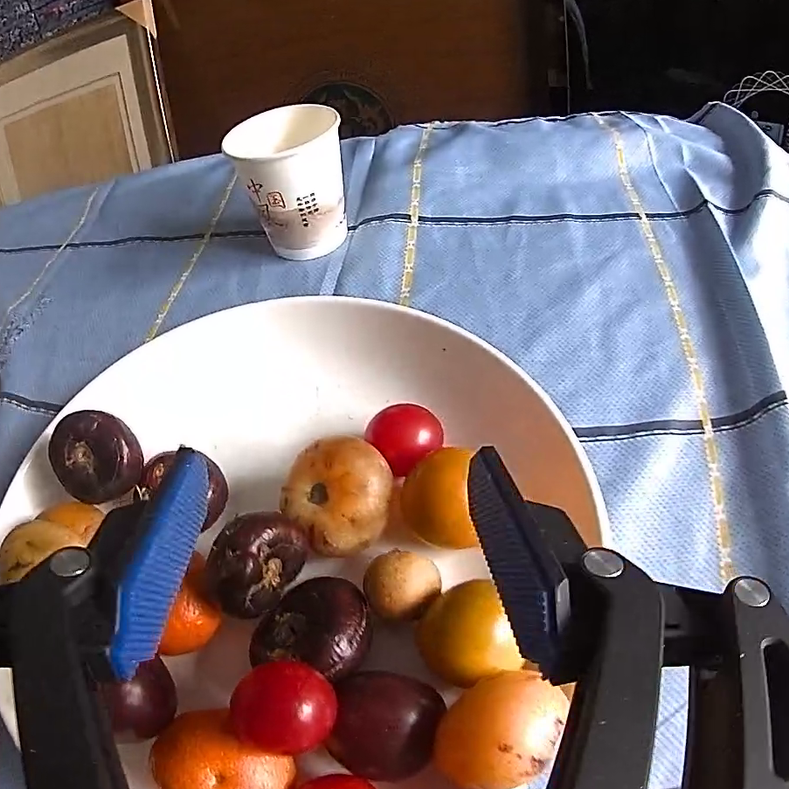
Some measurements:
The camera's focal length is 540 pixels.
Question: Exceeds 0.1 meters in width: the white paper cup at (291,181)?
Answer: No.

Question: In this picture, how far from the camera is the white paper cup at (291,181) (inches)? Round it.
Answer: About 12 inches.

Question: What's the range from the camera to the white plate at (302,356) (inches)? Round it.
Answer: About 10 inches.

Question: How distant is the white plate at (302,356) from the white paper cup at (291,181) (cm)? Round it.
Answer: About 11 centimeters.

